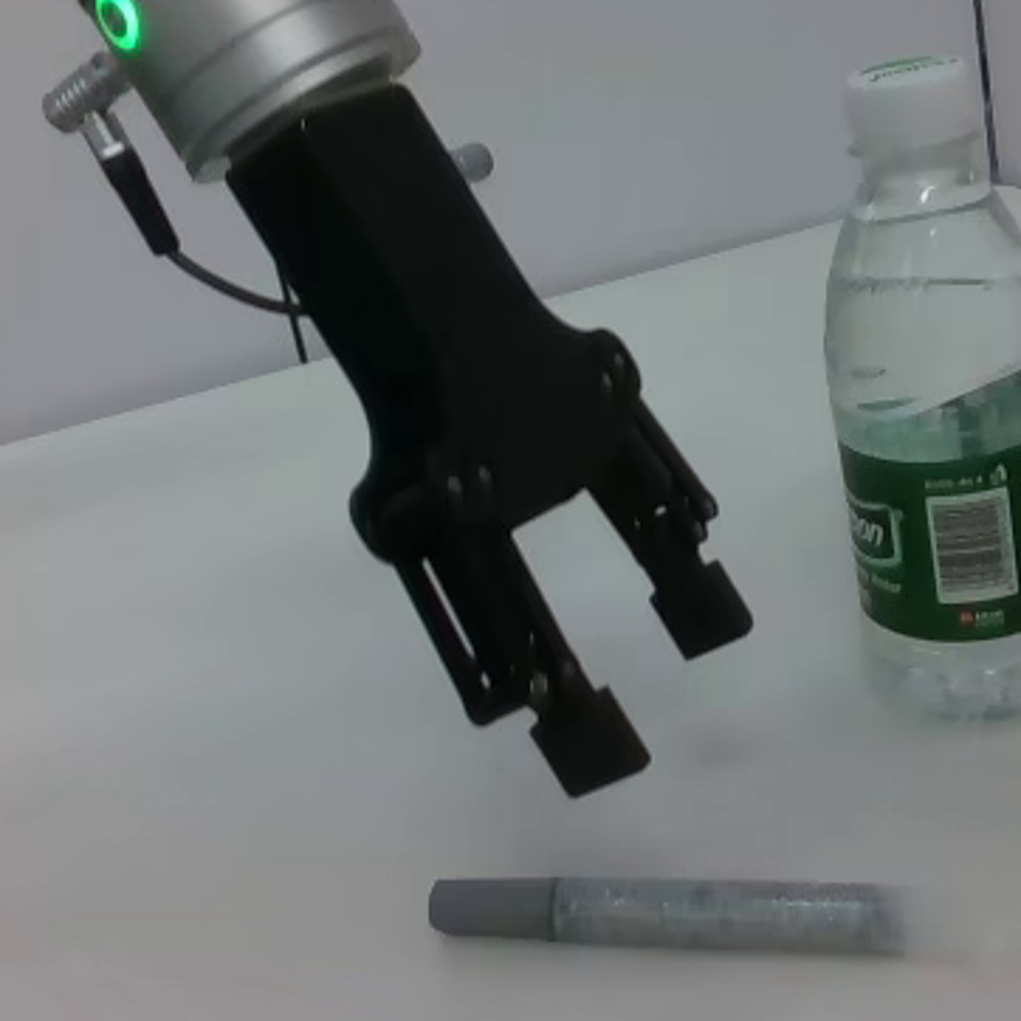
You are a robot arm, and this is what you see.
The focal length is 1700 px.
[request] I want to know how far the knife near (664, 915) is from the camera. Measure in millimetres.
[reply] The distance from the camera to the knife near (664, 915) is 400 millimetres.
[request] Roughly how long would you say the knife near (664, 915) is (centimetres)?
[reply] The longest side of the knife near (664, 915) is approximately 11.4 centimetres.
